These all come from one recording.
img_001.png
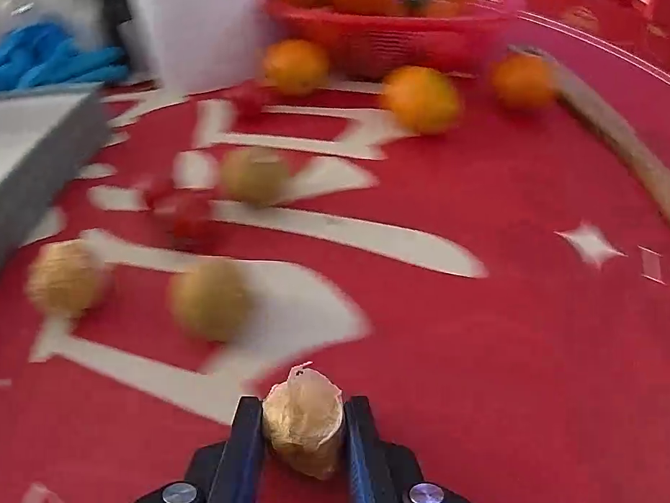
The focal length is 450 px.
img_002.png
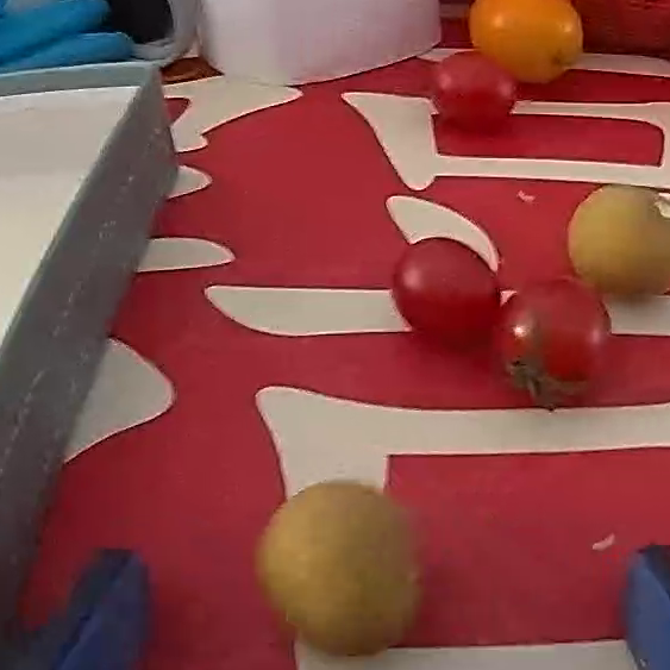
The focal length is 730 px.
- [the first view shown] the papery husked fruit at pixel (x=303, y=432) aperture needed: 2.0 cm
